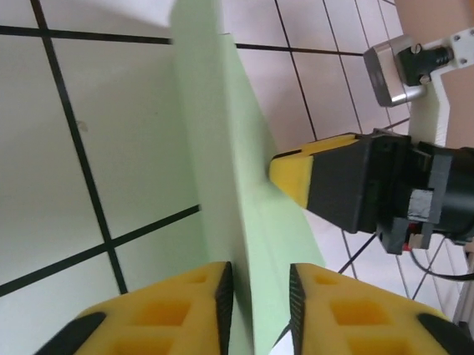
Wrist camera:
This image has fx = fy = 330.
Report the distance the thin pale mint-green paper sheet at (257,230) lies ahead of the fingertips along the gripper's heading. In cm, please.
10.8 centimetres
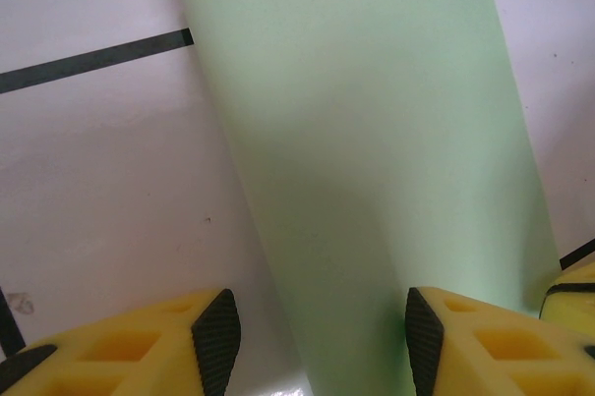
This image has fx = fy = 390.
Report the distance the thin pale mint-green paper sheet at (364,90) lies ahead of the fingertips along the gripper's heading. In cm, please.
3.5 centimetres
